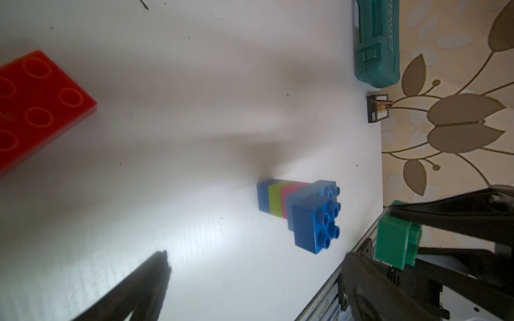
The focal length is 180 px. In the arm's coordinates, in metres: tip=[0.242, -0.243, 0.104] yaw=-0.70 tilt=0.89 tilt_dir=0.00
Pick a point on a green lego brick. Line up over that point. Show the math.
Green lego brick: at (395, 241)
Going straight down, the gripper lands at: (187, 224)
Offset right in the image ≈ 0.114 m
Offset up in the image ≈ -0.008 m
Image right, in the arm's axes = (cos(yaw), sin(yaw)) = (cos(-0.70), sin(-0.70)) = (0.765, -0.644)
Image up, in the arm's axes = (-sin(yaw), cos(yaw)) = (0.644, 0.765)
Move = offset right · image right + offset up · image up = 0.114 · (0.765, -0.644) + (-0.008) · (0.644, 0.765) = (0.082, -0.080) m
Target = tip + move = (0.242, -0.243) + (0.082, -0.080) = (0.324, -0.323) m
Length of the move = √(0.082² + (-0.080)²) = 0.115 m
Lined up before moving (within 0.02 m)? 0.115 ≥ 0.02, so no
